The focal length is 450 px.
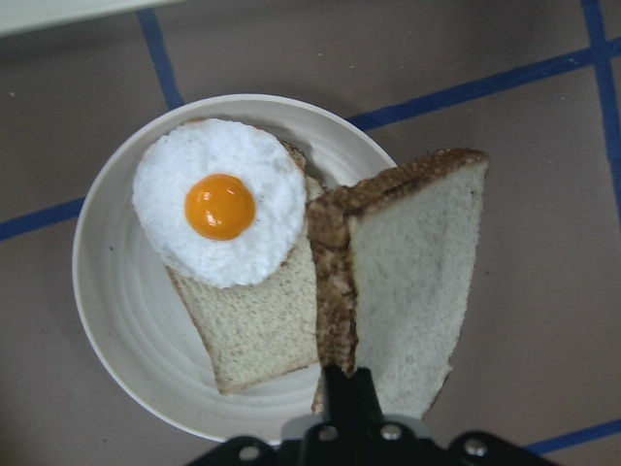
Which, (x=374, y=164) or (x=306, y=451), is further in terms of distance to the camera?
(x=374, y=164)

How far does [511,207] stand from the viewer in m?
0.273

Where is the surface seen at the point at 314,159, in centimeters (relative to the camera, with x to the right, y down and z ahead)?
(0.1, -4.2, 26.0)

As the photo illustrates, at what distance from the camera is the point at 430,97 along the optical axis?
0.261 meters

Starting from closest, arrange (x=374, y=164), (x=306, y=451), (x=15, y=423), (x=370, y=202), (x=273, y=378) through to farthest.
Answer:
1. (x=306, y=451)
2. (x=370, y=202)
3. (x=374, y=164)
4. (x=273, y=378)
5. (x=15, y=423)

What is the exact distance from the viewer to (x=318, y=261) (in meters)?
0.144

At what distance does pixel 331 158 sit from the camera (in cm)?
25.6

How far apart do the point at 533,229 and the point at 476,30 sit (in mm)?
122

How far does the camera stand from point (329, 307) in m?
0.146

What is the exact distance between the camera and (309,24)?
0.252 metres

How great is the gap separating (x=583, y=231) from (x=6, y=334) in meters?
0.362

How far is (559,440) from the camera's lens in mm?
301

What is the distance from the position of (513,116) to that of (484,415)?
191 mm

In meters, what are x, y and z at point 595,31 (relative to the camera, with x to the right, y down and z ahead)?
(0.162, -0.116, 0.257)

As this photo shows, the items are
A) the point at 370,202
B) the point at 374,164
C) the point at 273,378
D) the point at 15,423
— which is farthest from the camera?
the point at 15,423

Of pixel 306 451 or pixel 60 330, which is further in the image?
pixel 60 330

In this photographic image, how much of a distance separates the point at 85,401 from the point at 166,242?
12.9 centimetres

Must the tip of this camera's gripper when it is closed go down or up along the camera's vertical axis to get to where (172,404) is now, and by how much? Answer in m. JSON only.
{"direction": "down", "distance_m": 0.043}

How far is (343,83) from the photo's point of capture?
10.17 inches

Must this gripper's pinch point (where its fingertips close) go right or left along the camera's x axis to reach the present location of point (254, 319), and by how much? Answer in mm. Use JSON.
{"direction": "left", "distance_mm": 45}

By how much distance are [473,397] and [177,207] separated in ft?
0.725

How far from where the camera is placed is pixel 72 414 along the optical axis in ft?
0.946

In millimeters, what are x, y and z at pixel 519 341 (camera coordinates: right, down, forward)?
(132, 69, 288)

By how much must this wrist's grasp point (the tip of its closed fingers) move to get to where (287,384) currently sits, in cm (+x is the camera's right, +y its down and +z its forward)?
(-2.7, 3.7, 12.2)

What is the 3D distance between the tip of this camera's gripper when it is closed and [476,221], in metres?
0.091

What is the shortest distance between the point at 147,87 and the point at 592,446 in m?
0.365

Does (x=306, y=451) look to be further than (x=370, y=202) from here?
No
